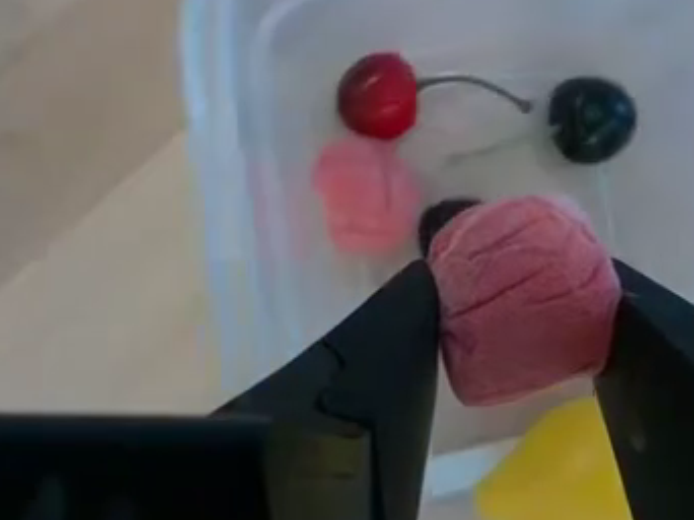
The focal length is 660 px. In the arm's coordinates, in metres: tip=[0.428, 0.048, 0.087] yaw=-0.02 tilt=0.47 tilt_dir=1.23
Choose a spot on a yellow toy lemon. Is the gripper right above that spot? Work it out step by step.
Yellow toy lemon: at (550, 492)
Going straight down, the gripper lands at: (498, 292)
Error right in the picture ≈ 0.038 m
Error up in the picture ≈ -0.066 m
Picture right, in the arm's axes = (cos(yaw), sin(yaw)) = (cos(-0.02), sin(-0.02)) = (1.000, -0.020)
Picture up, in the arm's axes = (-sin(yaw), cos(yaw)) = (0.020, 1.000)
Move = error right × picture right + error up × picture up = 0.038 × (1.000, -0.020) + (-0.066) × (0.020, 1.000) = (0.037, -0.067) m
Target = tip + move = (0.428, 0.048) + (0.037, -0.067) = (0.465, -0.019) m
Distance to move = √(0.037² + (-0.067)²) = 0.077 m
Lined up (within 0.02 m)? 0.077 ≥ 0.02, so no
